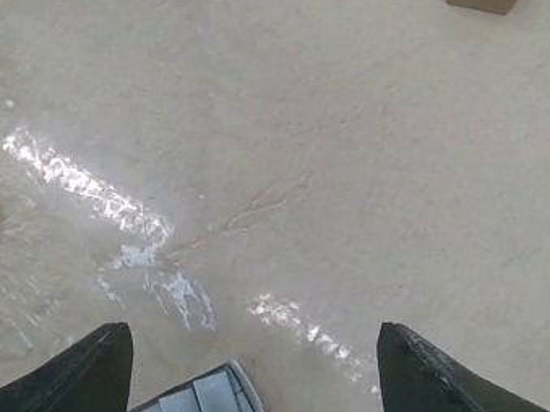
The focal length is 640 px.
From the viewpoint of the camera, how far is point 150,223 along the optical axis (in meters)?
0.238

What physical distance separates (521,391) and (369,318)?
0.062 m

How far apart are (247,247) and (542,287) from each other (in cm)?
11.2

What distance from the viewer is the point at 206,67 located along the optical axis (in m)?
0.253

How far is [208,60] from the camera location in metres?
0.254

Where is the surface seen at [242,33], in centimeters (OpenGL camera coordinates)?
(-1.3, 6.7, -25.7)

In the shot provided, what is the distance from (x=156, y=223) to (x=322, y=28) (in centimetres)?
10.1

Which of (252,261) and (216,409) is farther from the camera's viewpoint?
(252,261)

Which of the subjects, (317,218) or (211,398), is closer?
(211,398)

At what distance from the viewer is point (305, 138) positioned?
0.248 m

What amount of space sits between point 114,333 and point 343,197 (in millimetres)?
130

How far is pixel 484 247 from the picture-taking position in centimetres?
24.2

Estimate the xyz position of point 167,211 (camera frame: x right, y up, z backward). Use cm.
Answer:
(-4.0, -0.2, -23.9)

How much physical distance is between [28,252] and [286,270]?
0.096 m

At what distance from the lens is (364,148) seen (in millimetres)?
248

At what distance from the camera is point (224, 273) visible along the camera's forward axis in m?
0.235

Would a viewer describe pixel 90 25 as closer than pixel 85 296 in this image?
No

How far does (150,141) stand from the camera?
0.245 meters

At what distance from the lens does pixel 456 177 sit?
0.812 feet

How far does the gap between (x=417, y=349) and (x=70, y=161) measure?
0.167 m

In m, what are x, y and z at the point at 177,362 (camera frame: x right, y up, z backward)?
(-0.035, -0.057, -0.227)
